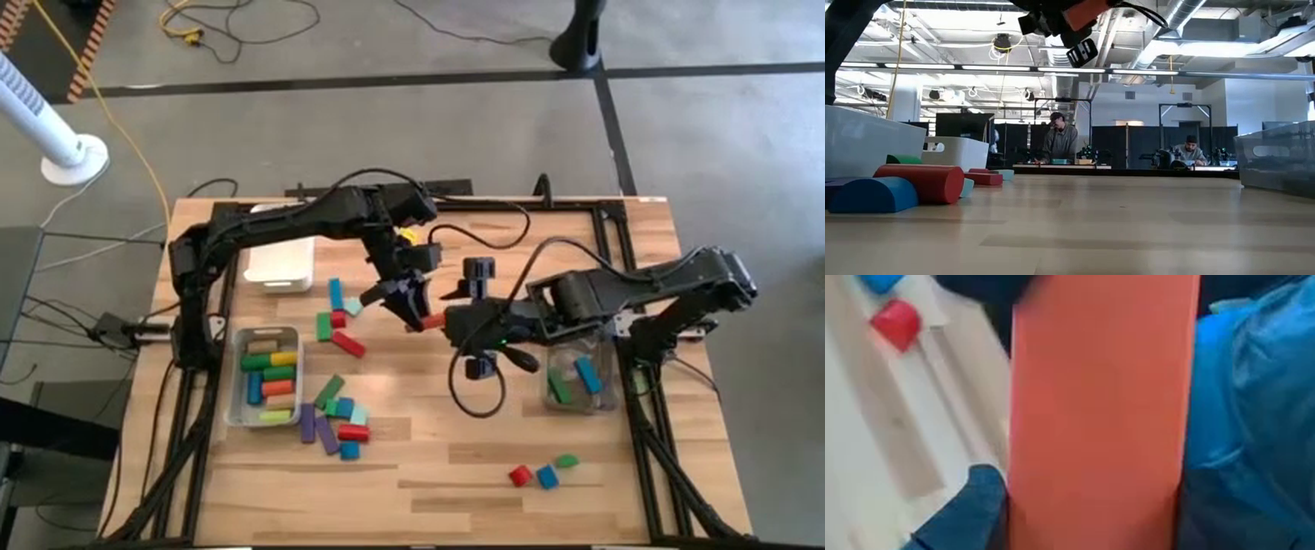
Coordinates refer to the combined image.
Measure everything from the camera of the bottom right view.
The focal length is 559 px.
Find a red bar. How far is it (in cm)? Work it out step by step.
Position in the image: (1099, 411)
Endpoints: (1010, 405), (1187, 421)
Apparent span = sqrt((1187 - 1010)^2 + (421 - 405)^2) = 178 px
Physical span: about 3.0 cm
Distance from the camera = focal length * physical span / apparent span = 559 * 3.0 / 178 = 9.4 cm
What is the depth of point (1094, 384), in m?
0.092
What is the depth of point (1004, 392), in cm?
51.5
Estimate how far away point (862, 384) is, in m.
0.409
